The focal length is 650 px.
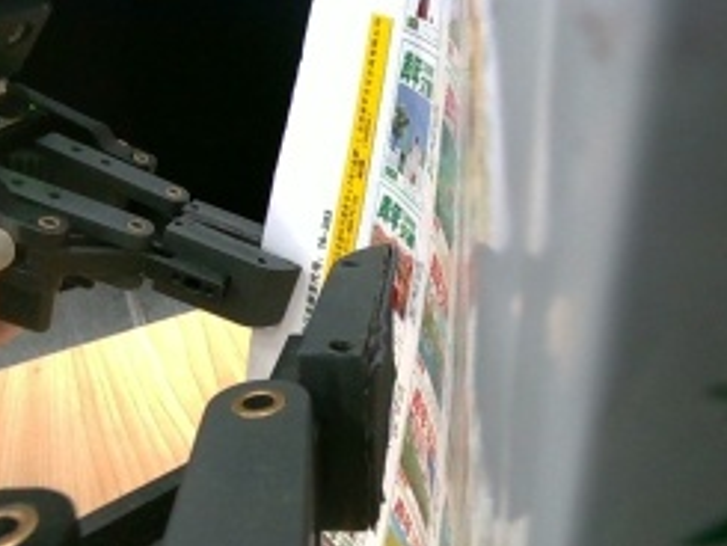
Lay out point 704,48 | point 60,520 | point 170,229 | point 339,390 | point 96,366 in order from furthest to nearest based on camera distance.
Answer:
point 96,366 > point 170,229 > point 339,390 > point 60,520 > point 704,48

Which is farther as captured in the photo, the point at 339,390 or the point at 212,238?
the point at 212,238

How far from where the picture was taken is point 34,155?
0.678 ft

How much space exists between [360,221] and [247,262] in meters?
0.04

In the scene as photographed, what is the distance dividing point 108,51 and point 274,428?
1174 millimetres

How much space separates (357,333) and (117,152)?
0.17 meters

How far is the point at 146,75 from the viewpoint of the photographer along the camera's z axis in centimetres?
114.2

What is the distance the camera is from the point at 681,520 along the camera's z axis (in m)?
0.05

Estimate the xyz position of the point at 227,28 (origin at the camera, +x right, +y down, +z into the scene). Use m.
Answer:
(-0.236, -0.430, 1.148)

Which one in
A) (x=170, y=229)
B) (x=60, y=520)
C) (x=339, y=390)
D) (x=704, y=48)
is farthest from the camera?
(x=170, y=229)

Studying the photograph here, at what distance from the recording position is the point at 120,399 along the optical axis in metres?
0.37

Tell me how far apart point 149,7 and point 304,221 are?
104.3 cm

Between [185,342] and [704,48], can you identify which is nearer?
[704,48]

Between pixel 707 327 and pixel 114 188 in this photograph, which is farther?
pixel 114 188

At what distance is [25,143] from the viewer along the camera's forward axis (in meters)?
0.21

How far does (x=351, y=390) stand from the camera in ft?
0.27

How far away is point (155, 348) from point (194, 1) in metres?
0.89

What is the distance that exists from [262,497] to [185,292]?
0.14 m

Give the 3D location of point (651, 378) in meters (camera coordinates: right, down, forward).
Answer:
(0.020, 0.007, 0.042)

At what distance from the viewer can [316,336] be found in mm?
87

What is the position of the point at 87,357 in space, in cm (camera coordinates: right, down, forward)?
(-16.3, 5.0, 40.4)

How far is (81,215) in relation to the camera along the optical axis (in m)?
0.18

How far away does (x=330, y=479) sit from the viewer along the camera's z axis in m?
0.09
